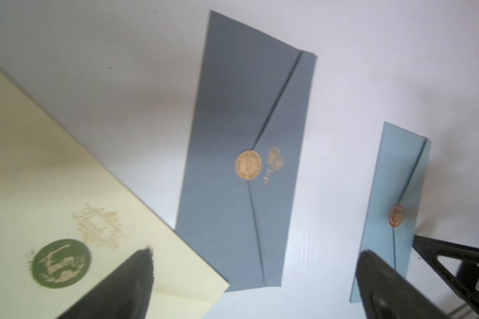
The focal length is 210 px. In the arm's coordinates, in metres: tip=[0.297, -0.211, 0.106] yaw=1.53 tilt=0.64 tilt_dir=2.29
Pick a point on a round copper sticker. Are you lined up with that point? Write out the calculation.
Round copper sticker: pixel (248, 163)
Spot straight below the gripper: (202, 202)
Gap right in the image ≈ 0.042 m
Gap up in the image ≈ 0.027 m
Image right, in the arm's axes = (cos(yaw), sin(yaw)) = (cos(1.53), sin(1.53)) = (0.041, 0.999)
Image up, in the arm's axes = (-sin(yaw), cos(yaw)) = (-0.999, 0.041)
Move = gap right × image right + gap up × image up = 0.042 × (0.041, 0.999) + 0.027 × (-0.999, 0.041) = (-0.025, 0.043) m
New position = tip + move = (0.297, -0.211) + (-0.025, 0.043) = (0.272, -0.168) m
Length of the move = √((-0.025)² + 0.043²) = 0.050 m
Lined up (within 0.02 m)? 0.050 ≥ 0.02, so no
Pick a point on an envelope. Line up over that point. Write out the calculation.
Envelope: pixel (255, 80)
Spot straight below the gripper: (202, 202)
Gap right in the image ≈ 0.047 m
Gap up in the image ≈ 0.097 m
Image right, in the arm's axes = (cos(yaw), sin(yaw)) = (cos(1.53), sin(1.53)) = (0.041, 0.999)
Image up, in the arm's axes = (-sin(yaw), cos(yaw)) = (-0.999, 0.041)
Move = gap right × image right + gap up × image up = 0.047 × (0.041, 0.999) + 0.097 × (-0.999, 0.041) = (-0.095, 0.051) m
New position = tip + move = (0.297, -0.211) + (-0.095, 0.051) = (0.202, -0.160) m
Length of the move = √((-0.095)² + 0.051²) = 0.108 m
Lined up to begin with (within 0.02 m)? 0.108 ≥ 0.02, so no
